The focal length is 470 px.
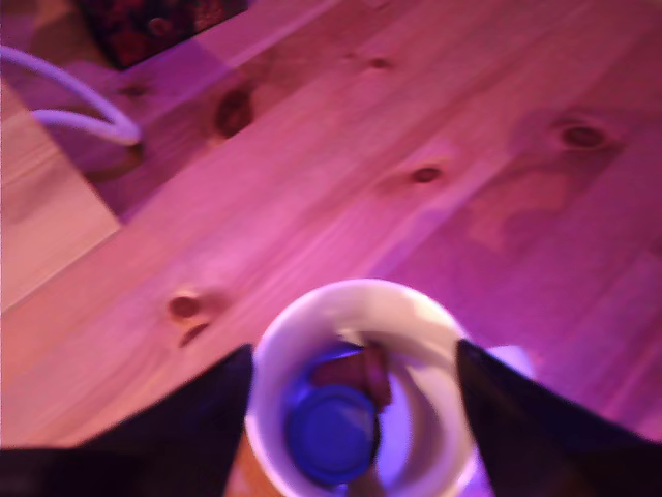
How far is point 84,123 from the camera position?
0.28 meters

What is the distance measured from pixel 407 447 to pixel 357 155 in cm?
17.6

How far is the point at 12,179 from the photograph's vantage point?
22.0 cm

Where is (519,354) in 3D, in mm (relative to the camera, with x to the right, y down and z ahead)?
(73, 40, 185)

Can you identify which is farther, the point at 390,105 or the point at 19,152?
the point at 390,105

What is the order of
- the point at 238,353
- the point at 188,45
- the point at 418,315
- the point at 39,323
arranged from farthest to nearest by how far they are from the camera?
the point at 188,45 > the point at 39,323 > the point at 418,315 > the point at 238,353

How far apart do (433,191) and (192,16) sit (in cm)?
22.1

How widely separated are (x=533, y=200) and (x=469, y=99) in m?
0.09

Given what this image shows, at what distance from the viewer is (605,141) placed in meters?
0.31

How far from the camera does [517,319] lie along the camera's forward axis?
0.826 feet

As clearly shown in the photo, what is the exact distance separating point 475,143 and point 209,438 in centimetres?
26.4

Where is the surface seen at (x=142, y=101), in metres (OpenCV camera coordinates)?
(-0.133, -0.104, 0.325)

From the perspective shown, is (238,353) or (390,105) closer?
(238,353)

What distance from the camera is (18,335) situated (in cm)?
25.0

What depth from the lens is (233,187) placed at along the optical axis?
0.958 feet

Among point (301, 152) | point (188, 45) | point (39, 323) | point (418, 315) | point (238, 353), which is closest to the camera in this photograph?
point (238, 353)

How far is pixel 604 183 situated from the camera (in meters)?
0.29

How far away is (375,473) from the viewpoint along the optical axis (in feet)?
0.70

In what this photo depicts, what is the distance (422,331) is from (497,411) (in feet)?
0.29

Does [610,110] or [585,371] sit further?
[610,110]

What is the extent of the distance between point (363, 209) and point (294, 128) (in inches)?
3.06

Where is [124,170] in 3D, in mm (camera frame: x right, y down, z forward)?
(-133, -52, 298)

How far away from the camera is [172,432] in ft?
0.27
